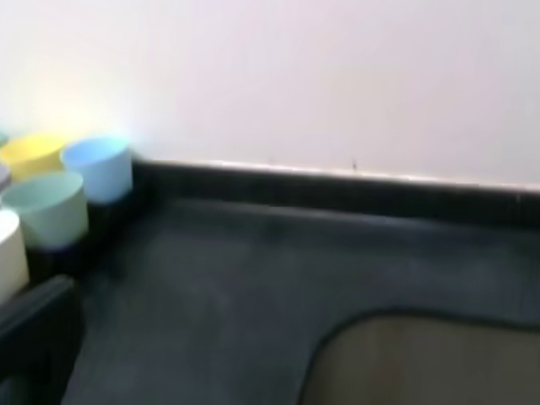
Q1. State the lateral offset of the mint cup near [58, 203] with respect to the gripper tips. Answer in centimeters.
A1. Left 24.5 centimeters.

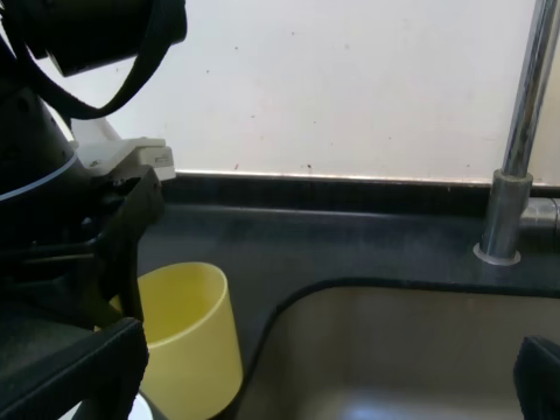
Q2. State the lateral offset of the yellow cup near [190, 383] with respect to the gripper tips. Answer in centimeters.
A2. Left 8.3 centimeters.

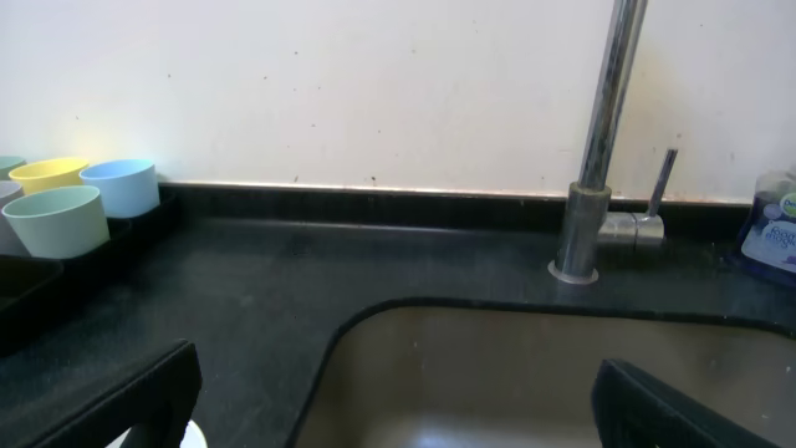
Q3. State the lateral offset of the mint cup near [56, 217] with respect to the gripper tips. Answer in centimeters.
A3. Left 31.4 centimeters.

